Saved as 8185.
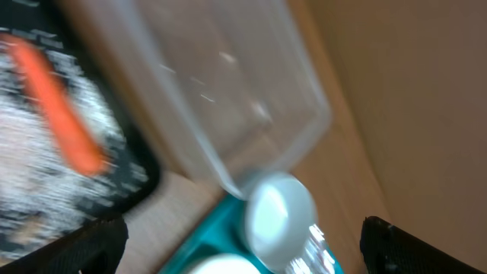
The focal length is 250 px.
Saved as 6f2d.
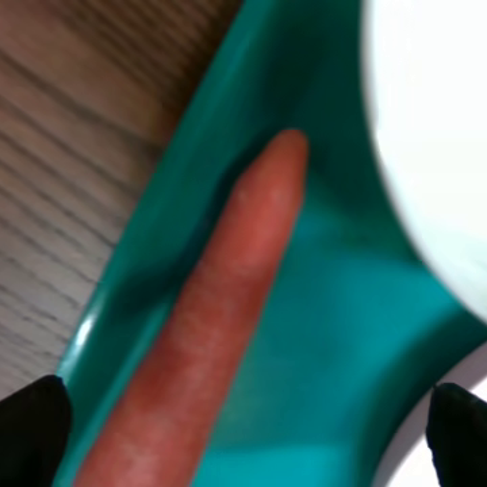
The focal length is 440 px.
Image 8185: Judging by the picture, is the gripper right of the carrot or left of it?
right
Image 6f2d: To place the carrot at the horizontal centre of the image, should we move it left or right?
right
